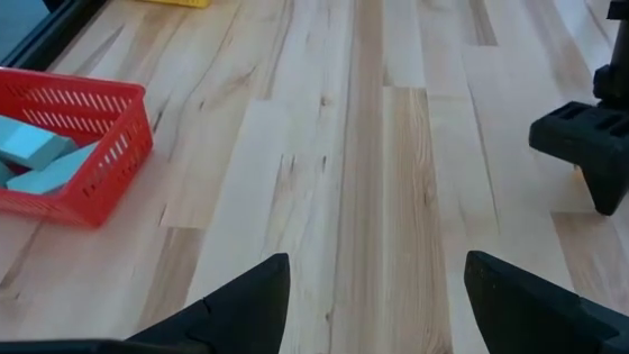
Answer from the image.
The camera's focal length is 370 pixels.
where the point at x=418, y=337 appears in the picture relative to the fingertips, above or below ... below
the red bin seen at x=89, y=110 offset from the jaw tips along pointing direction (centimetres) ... 22
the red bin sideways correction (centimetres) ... left by 23
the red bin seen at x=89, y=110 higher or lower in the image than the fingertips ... higher
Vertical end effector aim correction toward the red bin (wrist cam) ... up
